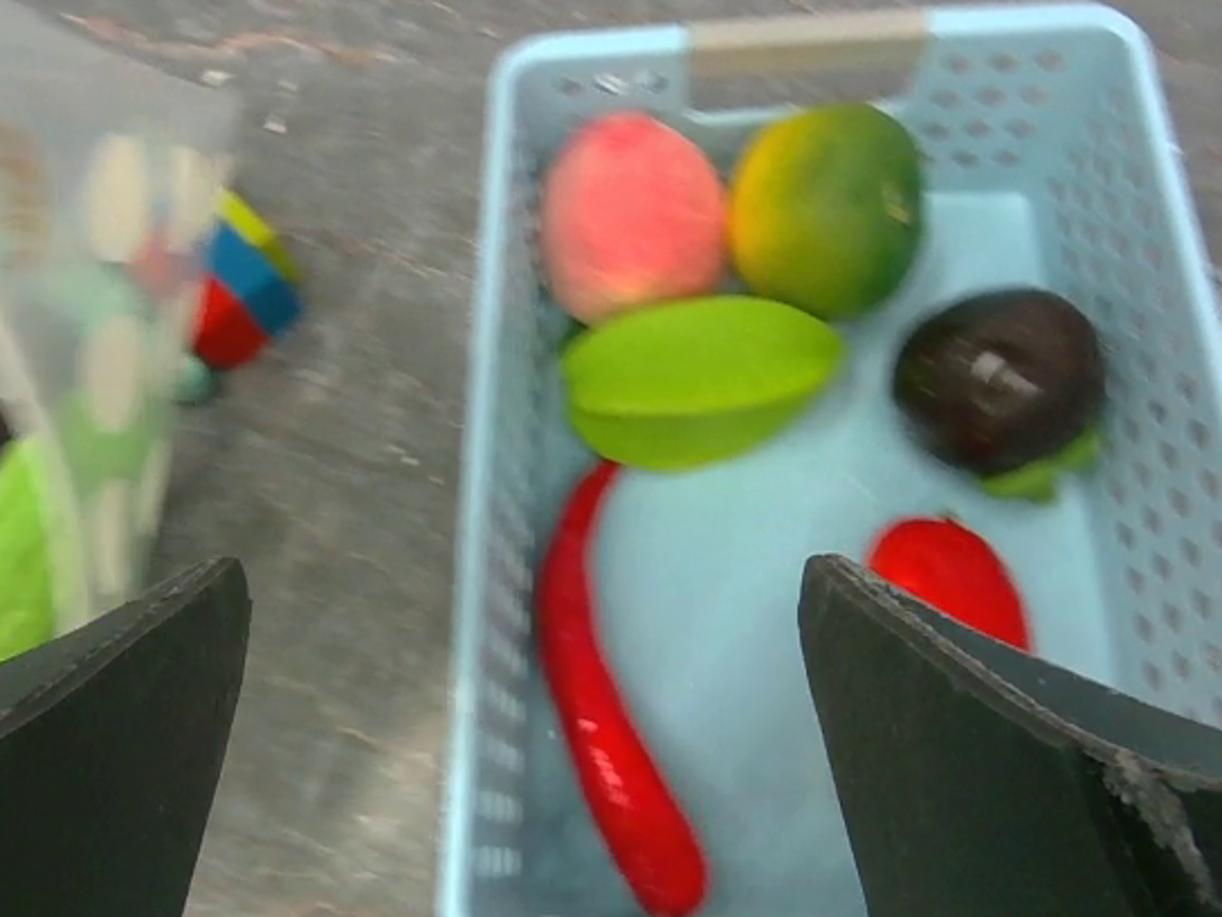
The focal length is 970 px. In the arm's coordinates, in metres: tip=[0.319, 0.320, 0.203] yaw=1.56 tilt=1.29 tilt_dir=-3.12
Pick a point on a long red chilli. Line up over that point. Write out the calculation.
Long red chilli: pixel (607, 709)
Going straight down, the gripper lands at: (588, 721)
Gap right in the picture ≈ 0.006 m
Gap up in the picture ≈ 0.004 m
Picture right, in the arm's axes = (cos(yaw), sin(yaw)) = (cos(1.56), sin(1.56)) = (0.011, 1.000)
Picture up, in the arm's axes = (-sin(yaw), cos(yaw)) = (-1.000, 0.011)
Move = gap right × picture right + gap up × picture up = 0.006 × (0.011, 1.000) + 0.004 × (-1.000, 0.011) = (-0.004, 0.006) m
Goal = tip + move = (0.319, 0.320) + (-0.004, 0.006) = (0.315, 0.326) m
Length of the move = √((-0.004)² + 0.006²) = 0.007 m
Already lined up (within 0.02 m)? 0.007 < 0.02, so yes
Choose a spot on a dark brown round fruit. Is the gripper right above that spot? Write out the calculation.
Dark brown round fruit: pixel (998, 378)
Going straight down, the gripper lands at: (588, 721)
Gap right in the picture ≈ 0.130 m
Gap up in the picture ≈ 0.097 m
Picture right, in the arm's axes = (cos(yaw), sin(yaw)) = (cos(1.56), sin(1.56)) = (0.011, 1.000)
Picture up, in the arm's axes = (-sin(yaw), cos(yaw)) = (-1.000, 0.011)
Move = gap right × picture right + gap up × picture up = 0.130 × (0.011, 1.000) + 0.097 × (-1.000, 0.011) = (-0.096, 0.131) m
Goal = tip + move = (0.319, 0.320) + (-0.096, 0.131) = (0.223, 0.451) m
Length of the move = √((-0.096)² + 0.131²) = 0.162 m
Lined up (within 0.02 m)? 0.162 ≥ 0.02, so no
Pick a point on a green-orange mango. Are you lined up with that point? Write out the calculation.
Green-orange mango: pixel (825, 207)
Going straight down, the gripper lands at: (588, 721)
Gap right in the picture ≈ 0.081 m
Gap up in the picture ≈ 0.153 m
Picture right, in the arm's axes = (cos(yaw), sin(yaw)) = (cos(1.56), sin(1.56)) = (0.011, 1.000)
Picture up, in the arm's axes = (-sin(yaw), cos(yaw)) = (-1.000, 0.011)
Move = gap right × picture right + gap up × picture up = 0.081 × (0.011, 1.000) + 0.153 × (-1.000, 0.011) = (-0.152, 0.083) m
Goal = tip + move = (0.319, 0.320) + (-0.152, 0.083) = (0.167, 0.403) m
Length of the move = √((-0.152)² + 0.083²) = 0.173 m
Lined up (within 0.02 m)? 0.173 ≥ 0.02, so no
